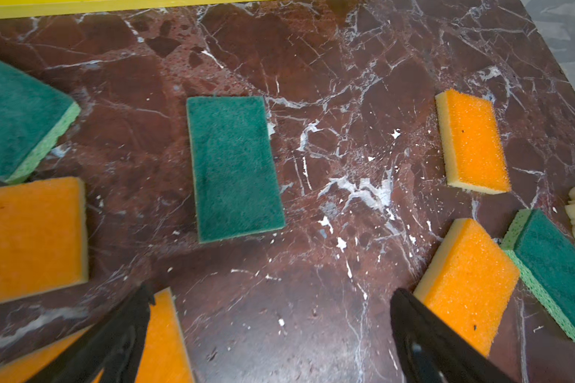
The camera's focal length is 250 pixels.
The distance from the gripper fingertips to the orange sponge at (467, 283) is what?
242mm

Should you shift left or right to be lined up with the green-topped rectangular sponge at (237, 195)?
left

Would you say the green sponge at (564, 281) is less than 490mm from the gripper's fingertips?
yes

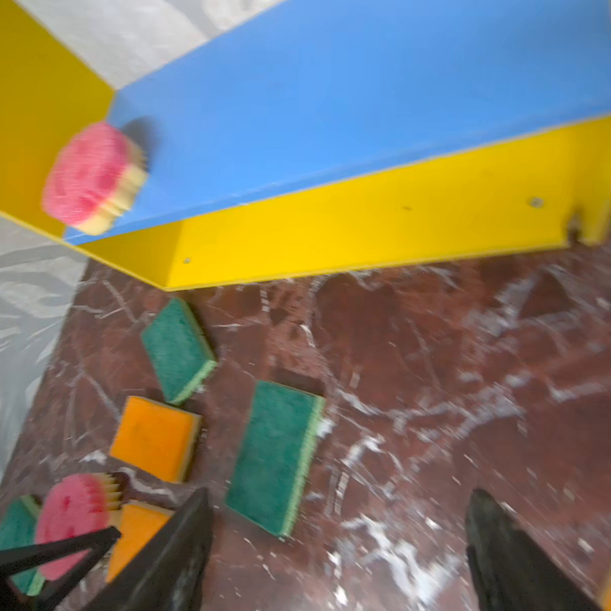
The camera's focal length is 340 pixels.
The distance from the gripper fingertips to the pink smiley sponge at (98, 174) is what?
342mm

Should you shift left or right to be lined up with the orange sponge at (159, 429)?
left

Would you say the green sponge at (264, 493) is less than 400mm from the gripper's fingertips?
yes

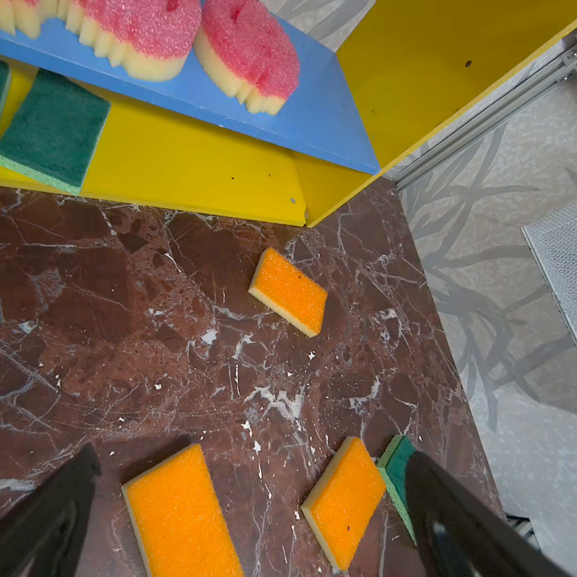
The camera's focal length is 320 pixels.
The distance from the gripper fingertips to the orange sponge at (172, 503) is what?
227mm

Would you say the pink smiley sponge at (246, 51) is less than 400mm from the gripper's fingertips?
yes

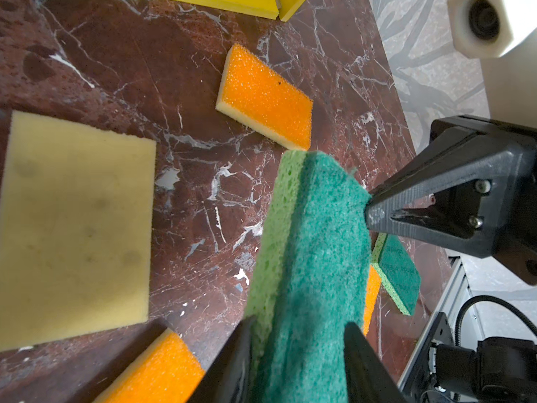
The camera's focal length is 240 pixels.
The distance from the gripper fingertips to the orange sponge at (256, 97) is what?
226mm

